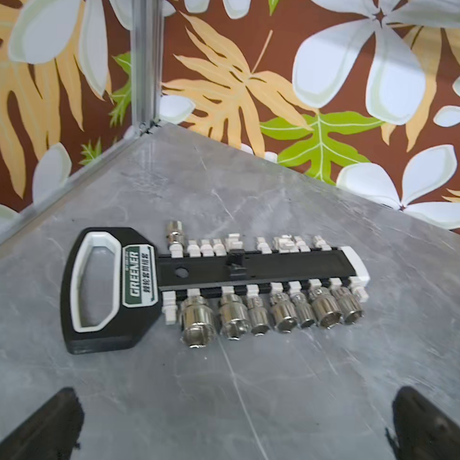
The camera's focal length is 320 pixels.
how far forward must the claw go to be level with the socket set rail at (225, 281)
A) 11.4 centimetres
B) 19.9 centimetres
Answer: B
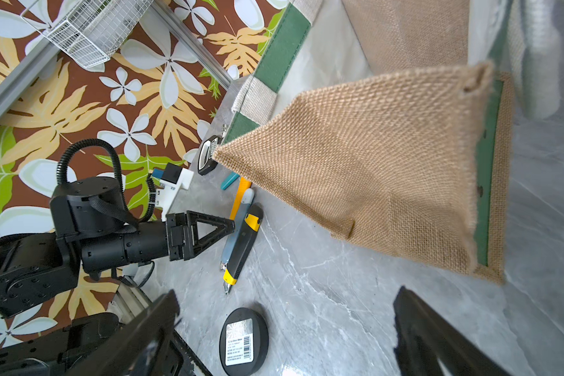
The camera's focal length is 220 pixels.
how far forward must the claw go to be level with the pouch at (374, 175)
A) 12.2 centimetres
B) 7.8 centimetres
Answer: A
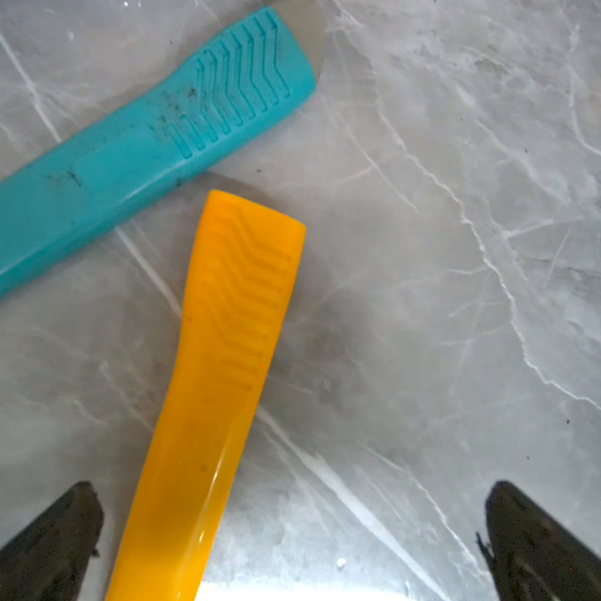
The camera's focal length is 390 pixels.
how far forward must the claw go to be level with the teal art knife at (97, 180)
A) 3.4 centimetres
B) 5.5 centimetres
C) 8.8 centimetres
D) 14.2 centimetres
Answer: B
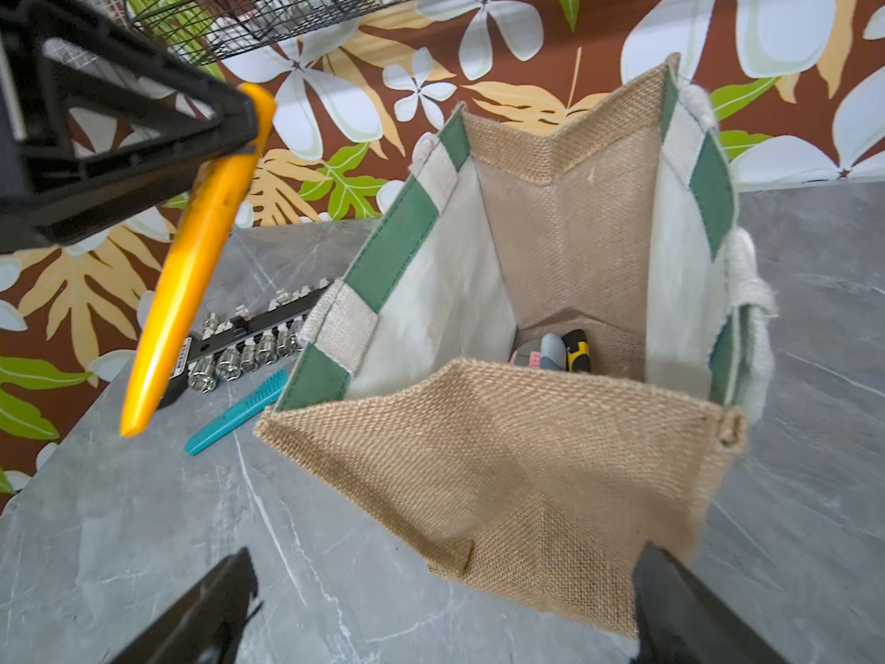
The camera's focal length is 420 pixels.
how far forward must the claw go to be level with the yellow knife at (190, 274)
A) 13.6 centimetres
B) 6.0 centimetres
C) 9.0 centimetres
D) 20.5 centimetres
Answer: C
